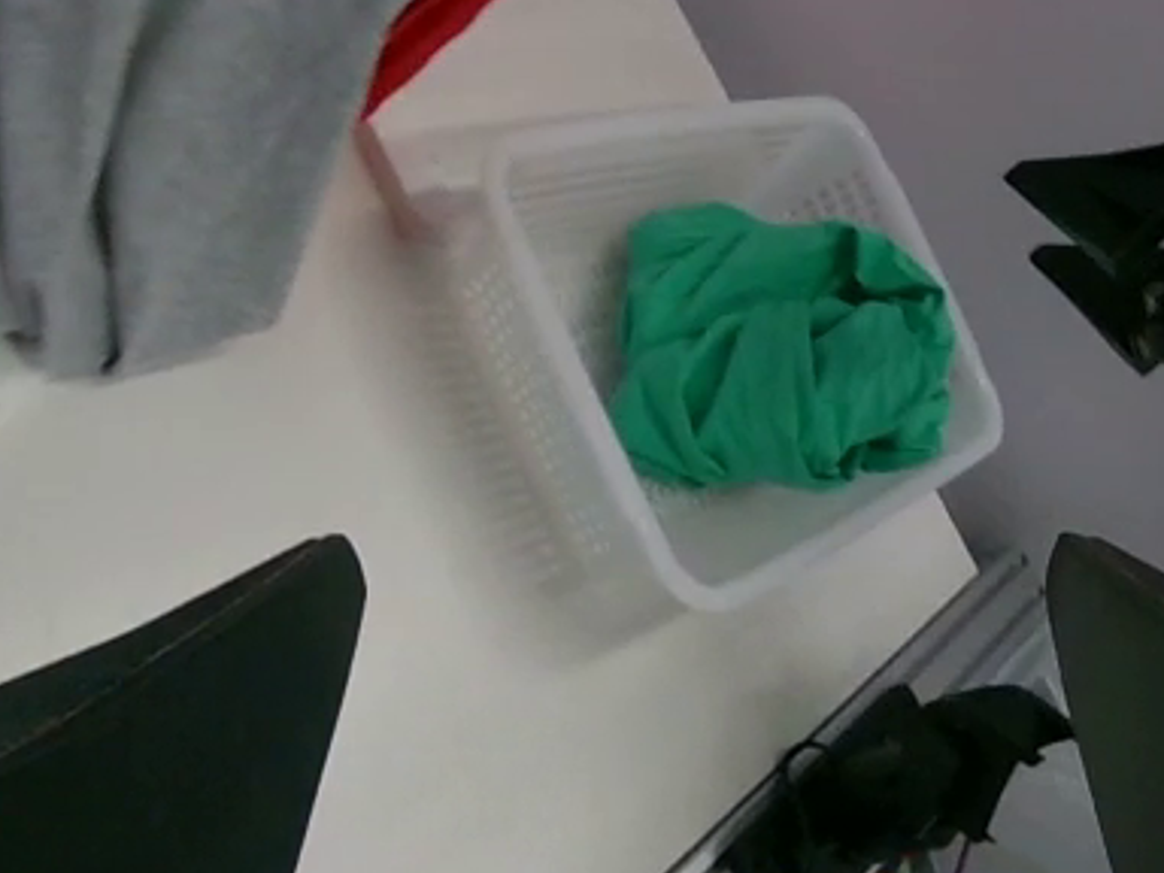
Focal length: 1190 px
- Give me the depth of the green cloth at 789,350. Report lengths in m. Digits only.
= 0.676
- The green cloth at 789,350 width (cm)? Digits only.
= 20.5
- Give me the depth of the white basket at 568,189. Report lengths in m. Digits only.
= 0.668
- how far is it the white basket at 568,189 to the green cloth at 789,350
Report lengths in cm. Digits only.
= 15.4
